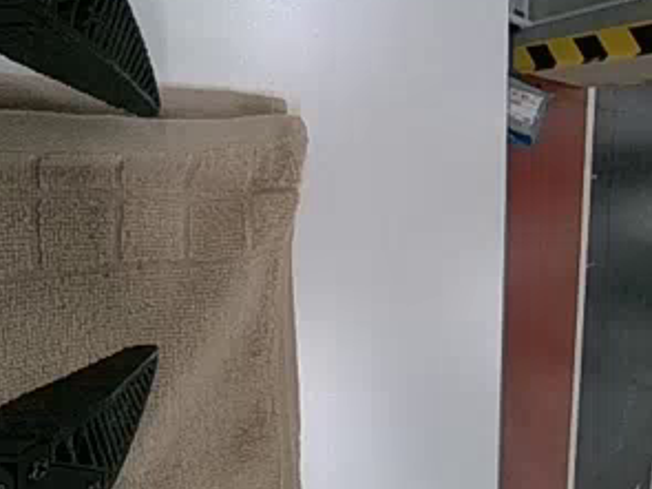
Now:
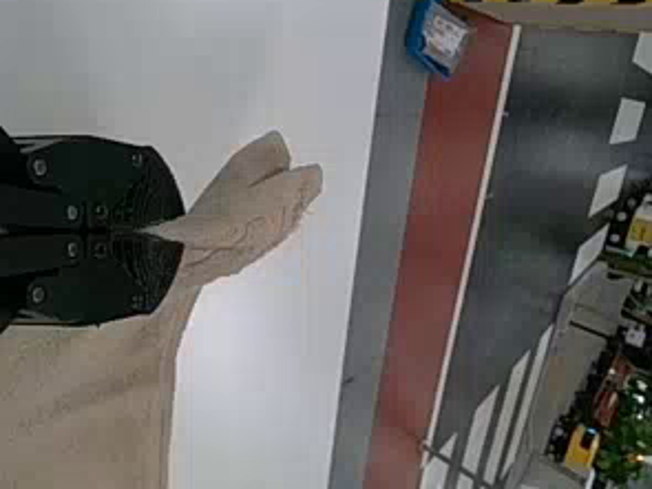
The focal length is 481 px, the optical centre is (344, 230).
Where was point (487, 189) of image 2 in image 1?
[587, 258]
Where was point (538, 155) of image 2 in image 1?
[636, 217]
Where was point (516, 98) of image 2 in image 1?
[602, 160]
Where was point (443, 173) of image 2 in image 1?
[537, 245]
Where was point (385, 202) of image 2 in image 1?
hidden
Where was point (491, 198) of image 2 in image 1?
[593, 267]
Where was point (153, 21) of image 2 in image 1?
[285, 65]
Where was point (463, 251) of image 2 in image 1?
[571, 327]
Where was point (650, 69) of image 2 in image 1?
out of view
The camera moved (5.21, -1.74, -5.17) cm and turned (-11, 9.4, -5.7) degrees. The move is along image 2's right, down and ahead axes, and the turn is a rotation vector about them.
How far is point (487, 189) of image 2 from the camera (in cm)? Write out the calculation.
Match in image 1: (587, 258)
Lens distortion: small
Without the rotation = (587, 258) rotated by (11, -9.4, 5.7) degrees = (496, 185)
Parallax in x = 496 − 487 = 9 px, too small to triangulate
Estimated depth ≈ 316.6 cm
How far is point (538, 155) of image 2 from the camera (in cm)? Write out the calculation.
Match in image 1: (636, 217)
Lens distortion: small
Without the rotation = (636, 217) rotated by (11, -9.4, 5.7) degrees = (545, 152)
Parallax in x = 545 − 538 = 7 px, too small to triangulate
Estimated depth ≈ 379.2 cm
